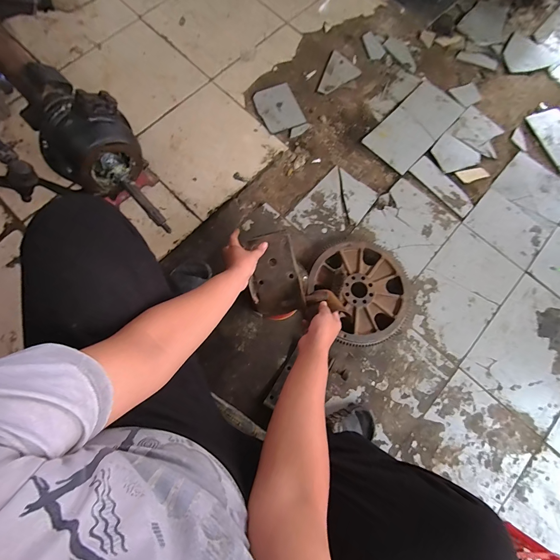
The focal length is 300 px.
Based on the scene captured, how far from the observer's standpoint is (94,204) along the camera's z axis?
412mm

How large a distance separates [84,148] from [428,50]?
1.192 m

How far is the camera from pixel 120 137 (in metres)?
0.630

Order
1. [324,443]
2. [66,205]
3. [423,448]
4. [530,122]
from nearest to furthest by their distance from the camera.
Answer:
[66,205], [324,443], [423,448], [530,122]

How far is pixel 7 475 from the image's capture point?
0.190 meters

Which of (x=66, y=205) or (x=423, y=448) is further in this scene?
(x=423, y=448)

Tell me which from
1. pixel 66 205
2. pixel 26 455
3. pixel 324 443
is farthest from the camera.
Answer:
pixel 324 443

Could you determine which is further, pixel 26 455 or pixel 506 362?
pixel 506 362

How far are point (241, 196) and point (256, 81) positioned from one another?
1.427ft

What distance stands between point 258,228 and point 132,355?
632 mm

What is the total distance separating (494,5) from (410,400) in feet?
4.730

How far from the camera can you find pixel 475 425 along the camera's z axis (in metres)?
0.832

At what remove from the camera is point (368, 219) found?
97.5 cm

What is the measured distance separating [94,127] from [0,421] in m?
0.582

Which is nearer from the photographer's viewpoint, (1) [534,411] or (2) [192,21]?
(1) [534,411]

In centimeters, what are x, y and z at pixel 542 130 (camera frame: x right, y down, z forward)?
(90.6, -51.8, 104.2)

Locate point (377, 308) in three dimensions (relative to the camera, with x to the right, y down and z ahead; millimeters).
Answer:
(281, 81, 871)

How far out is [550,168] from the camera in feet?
3.354

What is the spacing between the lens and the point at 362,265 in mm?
898

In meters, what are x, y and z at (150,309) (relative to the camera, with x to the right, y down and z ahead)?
(-0.196, 0.045, 0.455)

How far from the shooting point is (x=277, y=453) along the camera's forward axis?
1.412 ft

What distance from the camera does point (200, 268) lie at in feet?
2.838

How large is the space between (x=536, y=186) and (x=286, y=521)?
1.220 metres
